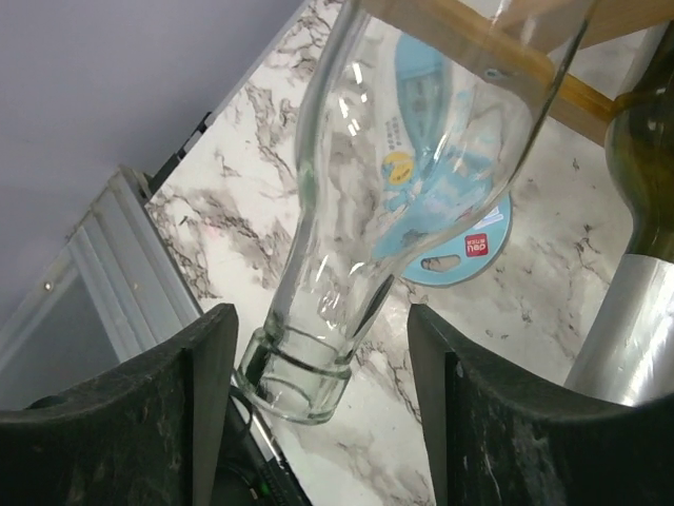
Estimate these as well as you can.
Where should a robot be, right or left of the label located at (476, 241), to pull it away from the side edge of the picture it's nearest? Left
In the camera image, if the gripper moves a little to the left, is it moving away from or toward the label located at (476, 241)? Away from
